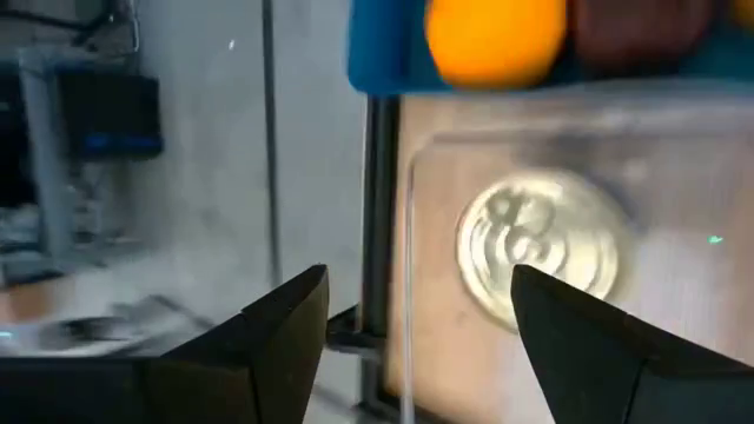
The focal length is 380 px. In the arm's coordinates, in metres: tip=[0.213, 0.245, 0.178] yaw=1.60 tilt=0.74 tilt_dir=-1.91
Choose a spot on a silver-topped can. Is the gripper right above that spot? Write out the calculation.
Silver-topped can: at (542, 246)
Where the gripper would land: (566, 226)
Gap right in the image ≈ -0.012 m
Gap up in the image ≈ -0.013 m
Image right, in the arm's axes = (cos(yaw), sin(yaw)) = (cos(1.60), sin(1.60)) = (-0.029, 1.000)
Image up, in the arm's axes = (-sin(yaw), cos(yaw)) = (-1.000, -0.029)
Move = gap right × image right + gap up × image up = -0.012 × (-0.029, 1.000) + (-0.013) × (-1.000, -0.029) = (0.013, -0.012) m
Target = tip + move = (0.213, 0.245) + (0.013, -0.012) = (0.226, 0.233) m
Distance to move = √(0.013² + (-0.012)²) = 0.018 m
Lined up (within 0.02 m)? 0.018 < 0.02, so yes
